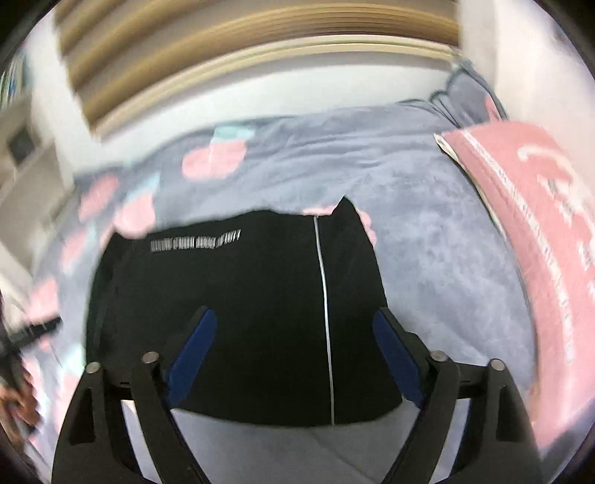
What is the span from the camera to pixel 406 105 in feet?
1.84

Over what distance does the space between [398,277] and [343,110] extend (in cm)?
52.4

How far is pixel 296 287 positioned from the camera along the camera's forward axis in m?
0.28

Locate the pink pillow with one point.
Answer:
(539,238)

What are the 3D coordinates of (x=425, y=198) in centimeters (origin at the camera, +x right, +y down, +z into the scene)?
(26.5, -9.7, 40.7)

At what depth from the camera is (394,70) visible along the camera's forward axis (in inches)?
20.03

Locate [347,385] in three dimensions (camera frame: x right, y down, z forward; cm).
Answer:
(5.7, 15.5, 21.4)

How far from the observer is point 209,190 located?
1.738 ft

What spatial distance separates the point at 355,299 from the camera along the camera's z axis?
260 mm

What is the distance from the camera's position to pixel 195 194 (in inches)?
20.84

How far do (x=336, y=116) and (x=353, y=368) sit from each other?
0.62 metres

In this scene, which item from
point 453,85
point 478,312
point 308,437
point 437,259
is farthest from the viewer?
point 453,85

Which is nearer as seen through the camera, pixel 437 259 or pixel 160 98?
pixel 437 259

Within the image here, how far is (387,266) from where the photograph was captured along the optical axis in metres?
0.35

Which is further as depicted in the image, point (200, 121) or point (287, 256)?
point (200, 121)

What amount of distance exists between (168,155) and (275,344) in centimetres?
71.1

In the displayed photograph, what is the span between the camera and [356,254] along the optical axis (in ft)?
0.97

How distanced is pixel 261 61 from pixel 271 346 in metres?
0.69
